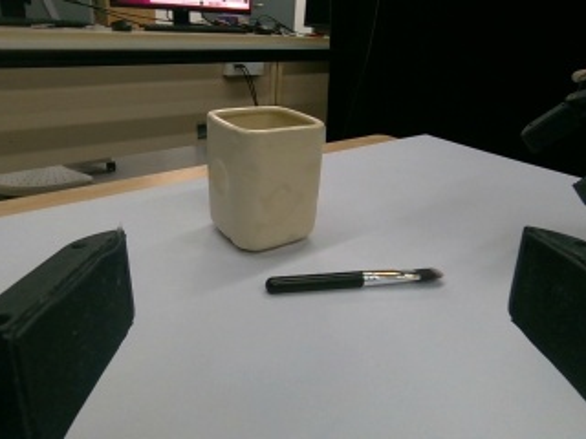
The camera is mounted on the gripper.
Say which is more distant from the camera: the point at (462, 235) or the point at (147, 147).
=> The point at (147, 147)
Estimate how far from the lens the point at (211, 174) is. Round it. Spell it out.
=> Thirty-five centimetres
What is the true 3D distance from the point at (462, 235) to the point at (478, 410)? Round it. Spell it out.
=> Twenty-one centimetres
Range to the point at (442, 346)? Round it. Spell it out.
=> Twenty-six centimetres
